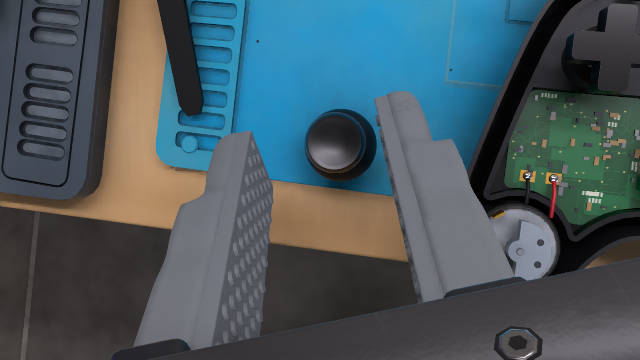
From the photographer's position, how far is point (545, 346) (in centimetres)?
5.6

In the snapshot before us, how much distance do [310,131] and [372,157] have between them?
0.085 ft

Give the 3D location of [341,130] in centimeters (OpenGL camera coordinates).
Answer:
(0.6, 1.5, -16.7)

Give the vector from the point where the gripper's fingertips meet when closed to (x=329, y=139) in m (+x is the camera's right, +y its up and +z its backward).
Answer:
(0.002, 0.003, -0.016)

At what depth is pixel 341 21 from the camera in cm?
18.4

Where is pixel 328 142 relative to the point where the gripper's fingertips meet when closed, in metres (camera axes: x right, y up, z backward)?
(0.002, 0.002, -0.016)

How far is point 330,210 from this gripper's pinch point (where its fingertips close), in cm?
4.1

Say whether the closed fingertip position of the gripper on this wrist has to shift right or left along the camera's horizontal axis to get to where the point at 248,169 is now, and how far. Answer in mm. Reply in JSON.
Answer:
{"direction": "left", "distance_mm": 18}

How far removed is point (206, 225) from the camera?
0.114 metres

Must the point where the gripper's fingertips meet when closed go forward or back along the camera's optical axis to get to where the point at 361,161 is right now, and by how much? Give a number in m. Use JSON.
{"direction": "forward", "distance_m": 0.027}

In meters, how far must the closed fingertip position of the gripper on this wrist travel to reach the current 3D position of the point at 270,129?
0.040

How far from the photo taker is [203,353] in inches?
2.69

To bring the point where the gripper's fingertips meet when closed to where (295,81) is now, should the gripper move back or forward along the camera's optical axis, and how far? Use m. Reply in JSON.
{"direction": "forward", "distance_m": 0.034}

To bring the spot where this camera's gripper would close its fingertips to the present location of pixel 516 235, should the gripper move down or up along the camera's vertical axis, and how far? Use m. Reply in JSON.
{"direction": "down", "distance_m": 0.025}

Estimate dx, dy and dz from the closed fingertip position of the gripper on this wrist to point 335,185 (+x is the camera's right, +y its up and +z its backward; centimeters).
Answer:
(0.5, -1.1, -3.3)

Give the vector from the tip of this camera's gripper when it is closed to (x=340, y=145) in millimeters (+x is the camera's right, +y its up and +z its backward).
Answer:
(6, 1, -15)

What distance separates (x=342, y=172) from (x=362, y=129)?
0.56 inches

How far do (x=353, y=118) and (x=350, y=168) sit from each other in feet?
0.049

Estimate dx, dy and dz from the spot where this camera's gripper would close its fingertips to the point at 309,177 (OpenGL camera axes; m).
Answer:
(-0.004, -0.009, -0.034)

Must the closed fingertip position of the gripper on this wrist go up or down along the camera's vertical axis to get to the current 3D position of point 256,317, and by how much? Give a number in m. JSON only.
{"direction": "down", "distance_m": 0.037}
